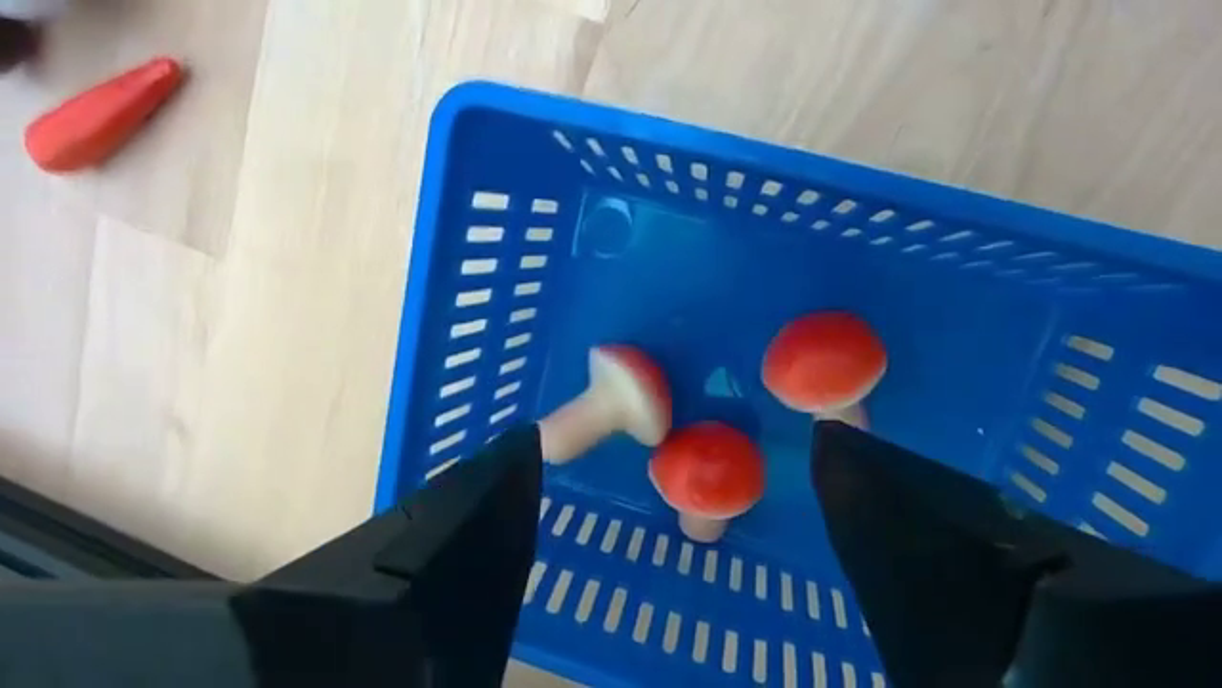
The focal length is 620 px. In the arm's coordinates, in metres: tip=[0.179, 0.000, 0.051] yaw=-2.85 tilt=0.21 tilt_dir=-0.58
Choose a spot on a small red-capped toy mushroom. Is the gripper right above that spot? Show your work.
Small red-capped toy mushroom: pixel (707, 465)
Where the gripper would land: (685, 379)
Offset right in the picture ~ 0.006 m
Offset up in the picture ~ -0.015 m
Picture right, in the arm's axes = (cos(yaw), sin(yaw)) = (cos(-2.85), sin(-2.85)) = (-0.958, -0.287)
Picture up, in the arm's axes = (-sin(yaw), cos(yaw)) = (0.287, -0.958)
Move = offset right * picture right + offset up * picture up = 0.006 * (-0.958, -0.287) + (-0.015) * (0.287, -0.958) = (-0.010, 0.013) m
Target = tip + move = (0.179, 0.000) + (-0.010, 0.013) = (0.169, 0.013) m
Length of the move = sqrt((-0.010)**2 + 0.013**2) = 0.016 m
Lined up (within 0.02 m)? 0.016 < 0.02, so yes
